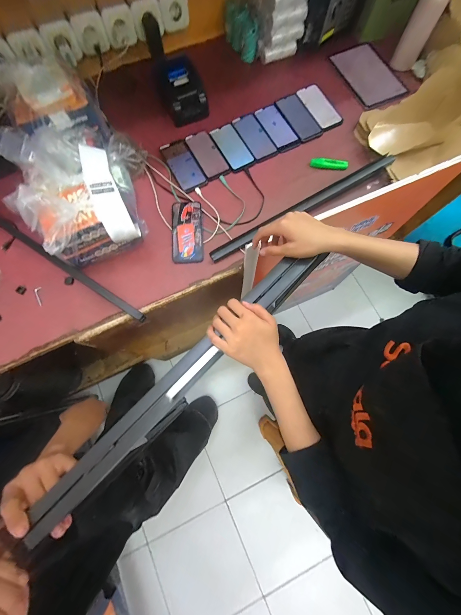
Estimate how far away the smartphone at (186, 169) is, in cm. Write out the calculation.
Opposite edges: (164, 145), (191, 191)
Actual size parallel to the image plane ≈ 15.2 cm
Size in pixels = √((191 - 164)² + (191 - 145)²) = 53 px
Focal length ≈ 240 px
Distance = focal length · actual size / size in pixels = 240 · 15.2 / 53 = 68.8 cm
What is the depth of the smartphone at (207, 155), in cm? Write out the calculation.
Opposite edges: (192, 134), (218, 177)
Actual size parallel to the image plane ≈ 14.3 cm
Size in pixels = √((218 - 192)² + (177 - 134)²) = 50 px
Distance = focal length · actual size / size in pixels = 240 · 14.3 / 50 = 68.6 cm
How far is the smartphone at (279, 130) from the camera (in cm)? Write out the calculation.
Opposite edges: (264, 108), (290, 147)
Actual size parallel to the image plane ≈ 14.1 cm
Size in pixels = √((290 - 264)² + (147 - 108)²) = 47 px
Distance = focal length · actual size / size in pixels = 240 · 14.1 / 47 = 72.0 cm
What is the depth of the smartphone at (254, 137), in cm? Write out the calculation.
Opposite edges: (241, 117), (268, 157)
Actual size parallel to the image plane ≈ 14.4 cm
Size in pixels = √((268 - 241)² + (157 - 117)²) = 48 px
Distance = focal length · actual size / size in pixels = 240 · 14.4 / 48 = 72.0 cm
